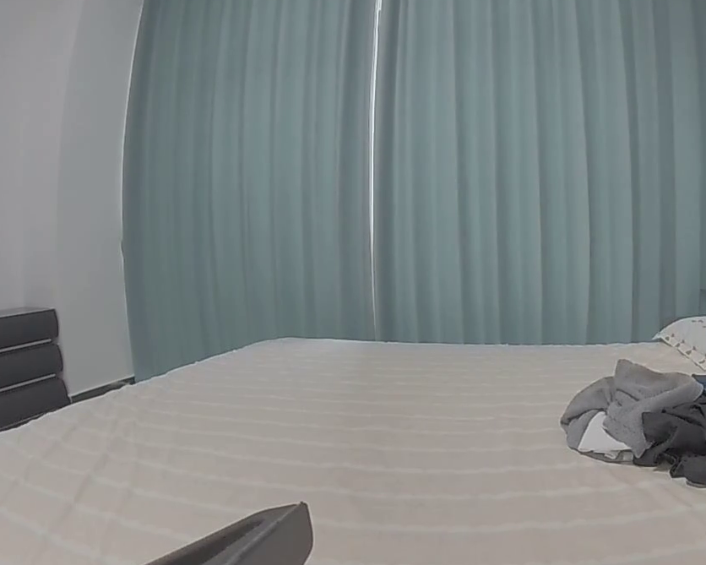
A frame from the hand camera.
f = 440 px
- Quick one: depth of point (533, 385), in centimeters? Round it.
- 103 cm.
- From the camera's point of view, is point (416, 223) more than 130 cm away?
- Yes
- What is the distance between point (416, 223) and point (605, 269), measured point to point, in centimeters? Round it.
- The distance is about 88 cm.
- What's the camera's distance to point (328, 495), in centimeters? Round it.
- Roughly 60 cm.
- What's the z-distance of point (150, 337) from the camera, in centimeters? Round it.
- Point (150, 337) sits about 270 cm away.
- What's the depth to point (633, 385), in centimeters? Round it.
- Point (633, 385) sits about 62 cm away.
